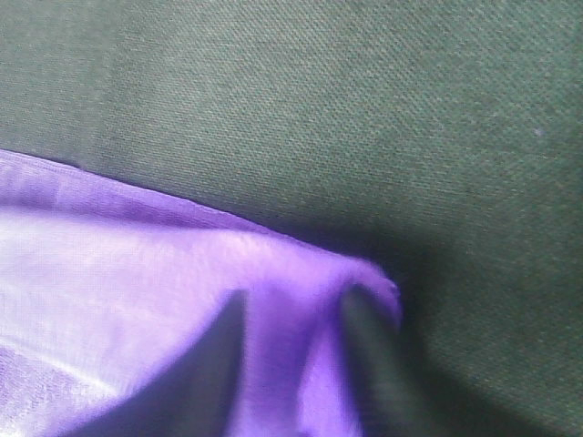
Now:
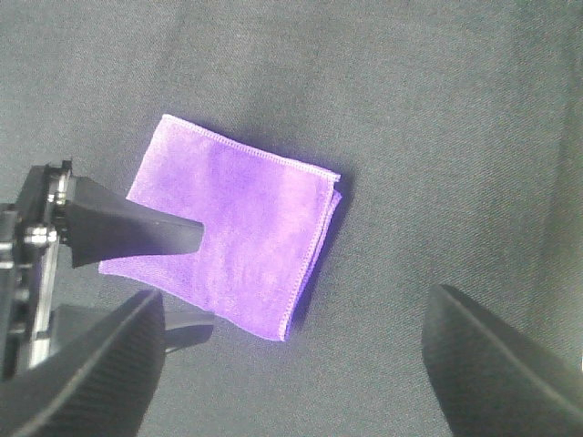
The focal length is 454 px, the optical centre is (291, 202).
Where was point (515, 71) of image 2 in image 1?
out of view
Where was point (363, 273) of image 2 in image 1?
out of view
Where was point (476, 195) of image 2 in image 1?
out of view
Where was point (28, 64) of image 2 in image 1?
out of view
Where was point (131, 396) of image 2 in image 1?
on the gripper
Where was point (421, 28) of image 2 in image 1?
out of view
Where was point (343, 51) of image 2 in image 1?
out of view
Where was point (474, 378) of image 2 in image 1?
on the gripper
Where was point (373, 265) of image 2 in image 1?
out of view
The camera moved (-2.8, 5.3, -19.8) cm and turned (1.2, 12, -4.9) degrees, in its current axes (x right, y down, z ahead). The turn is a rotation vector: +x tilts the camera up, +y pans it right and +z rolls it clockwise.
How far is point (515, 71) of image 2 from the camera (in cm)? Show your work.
In image 1: out of view, so can't triangulate
Estimated depth ≈ 34.3 cm
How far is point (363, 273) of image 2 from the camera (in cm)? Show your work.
In image 1: out of view, so can't triangulate
Estimated depth ≈ 34.2 cm
